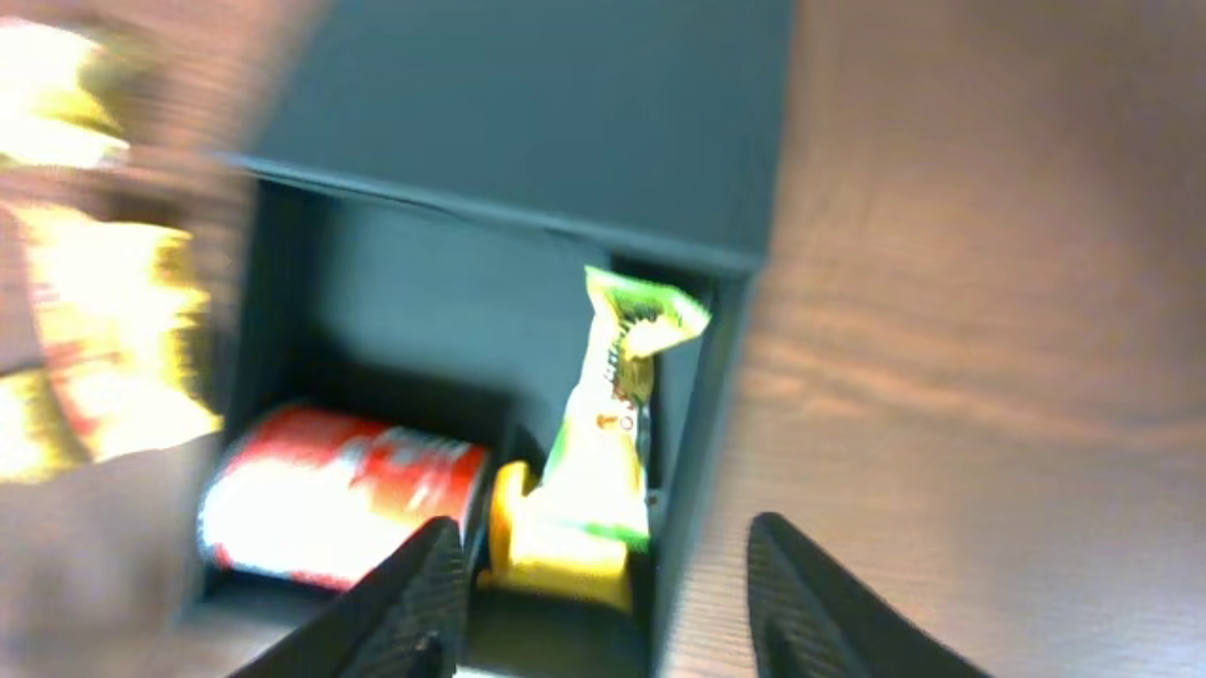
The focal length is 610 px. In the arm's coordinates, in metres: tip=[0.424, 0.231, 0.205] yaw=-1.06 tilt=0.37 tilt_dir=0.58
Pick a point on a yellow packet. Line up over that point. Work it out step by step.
Yellow packet: at (119, 294)
Going straight down, the gripper lands at: (610, 395)
Offset right in the picture ≈ -0.225 m
Offset up in the picture ≈ 0.042 m
Picture right, in the arm's axes = (cos(yaw), sin(yaw)) = (cos(-1.06), sin(-1.06)) = (0.489, -0.872)
Picture up, in the arm's axes = (-sin(yaw), cos(yaw)) = (0.872, 0.489)
Move = offset right · picture right + offset up · picture up = -0.225 · (0.489, -0.872) + 0.042 · (0.872, 0.489) = (-0.073, 0.217) m
Goal = tip + move = (0.424, 0.231) + (-0.073, 0.217) = (0.351, 0.448) m
Length of the move = √((-0.073)² + 0.217²) = 0.229 m
Lined up before the move (within 0.02 m)? 0.229 ≥ 0.02, so no
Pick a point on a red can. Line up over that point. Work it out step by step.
Red can: at (332, 481)
Going straight down, the gripper lands at: (610, 395)
Offset right in the picture ≈ -0.114 m
Offset up in the picture ≈ -0.034 m
Picture right, in the arm's axes = (cos(yaw), sin(yaw)) = (cos(-1.06), sin(-1.06)) = (0.489, -0.872)
Picture up, in the arm's axes = (-sin(yaw), cos(yaw)) = (0.872, 0.489)
Move = offset right · picture right + offset up · picture up = -0.114 · (0.489, -0.872) + (-0.034) · (0.872, 0.489) = (-0.085, 0.083) m
Goal = tip + move = (0.424, 0.231) + (-0.085, 0.083) = (0.339, 0.314) m
Length of the move = √((-0.085)² + 0.083²) = 0.119 m
Lined up before the move (within 0.02 m)? 0.119 ≥ 0.02, so no
